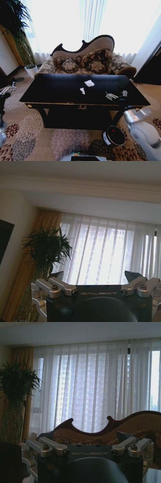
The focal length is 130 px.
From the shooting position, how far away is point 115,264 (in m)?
2.461

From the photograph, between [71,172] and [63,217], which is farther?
[63,217]

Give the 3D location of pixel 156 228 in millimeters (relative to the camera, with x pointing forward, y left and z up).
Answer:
(2548, -1522, 258)

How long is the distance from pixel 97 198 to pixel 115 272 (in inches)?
53.69

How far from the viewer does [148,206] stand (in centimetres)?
186.9

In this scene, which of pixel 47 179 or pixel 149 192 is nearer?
pixel 149 192

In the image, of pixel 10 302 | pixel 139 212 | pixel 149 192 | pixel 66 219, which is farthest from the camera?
pixel 66 219

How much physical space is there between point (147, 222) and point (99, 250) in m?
1.042

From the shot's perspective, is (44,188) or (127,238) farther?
(127,238)

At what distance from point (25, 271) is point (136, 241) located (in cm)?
222.6

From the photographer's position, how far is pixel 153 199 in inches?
69.61

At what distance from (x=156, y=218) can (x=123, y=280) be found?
1.241 metres

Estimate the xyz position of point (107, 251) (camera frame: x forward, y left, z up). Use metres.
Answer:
(2.556, -0.528, -0.206)

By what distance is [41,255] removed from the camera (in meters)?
1.909

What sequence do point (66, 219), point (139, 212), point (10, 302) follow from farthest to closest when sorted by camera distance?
1. point (66, 219)
2. point (10, 302)
3. point (139, 212)

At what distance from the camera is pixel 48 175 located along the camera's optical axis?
2063 mm

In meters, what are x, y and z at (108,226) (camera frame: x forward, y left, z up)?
(2.711, -0.573, 0.322)

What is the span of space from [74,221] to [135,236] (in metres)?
1.293

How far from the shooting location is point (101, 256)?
2.547m

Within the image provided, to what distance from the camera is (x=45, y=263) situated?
1933 millimetres

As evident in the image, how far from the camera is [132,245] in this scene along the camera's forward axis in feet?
8.250

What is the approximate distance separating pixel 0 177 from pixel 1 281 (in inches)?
69.41

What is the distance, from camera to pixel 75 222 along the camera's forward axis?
2.874 m
